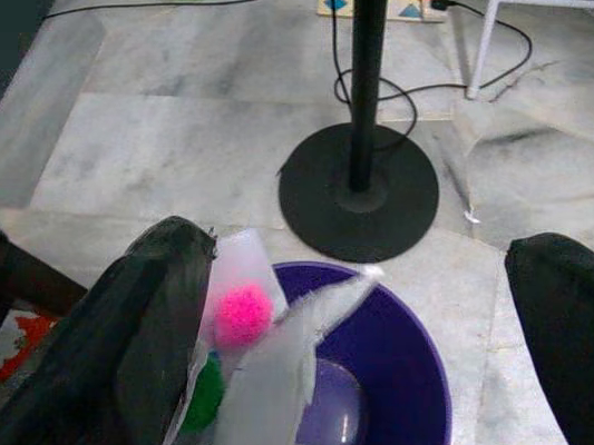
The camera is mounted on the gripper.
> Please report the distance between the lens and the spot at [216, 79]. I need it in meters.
0.956m.
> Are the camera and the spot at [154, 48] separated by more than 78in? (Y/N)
N
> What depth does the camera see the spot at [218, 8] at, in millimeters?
The depth is 1047mm.
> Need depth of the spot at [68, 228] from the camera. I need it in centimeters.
83.9cm from the camera.
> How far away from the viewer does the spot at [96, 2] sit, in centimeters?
Depth: 107.8cm.
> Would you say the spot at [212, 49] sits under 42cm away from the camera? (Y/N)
N
